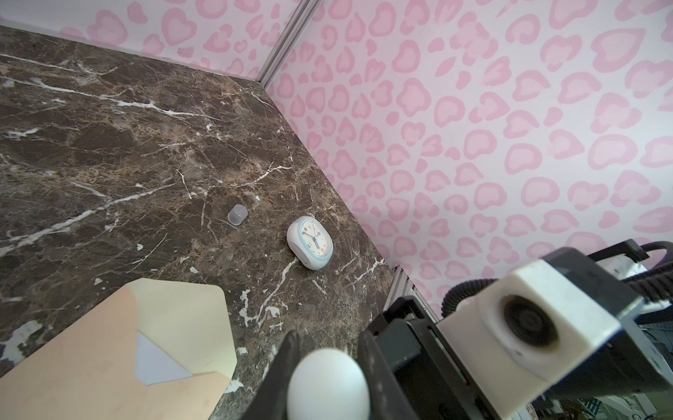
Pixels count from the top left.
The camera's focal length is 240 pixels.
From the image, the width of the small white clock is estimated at 4 inches.
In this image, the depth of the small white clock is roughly 18 inches.
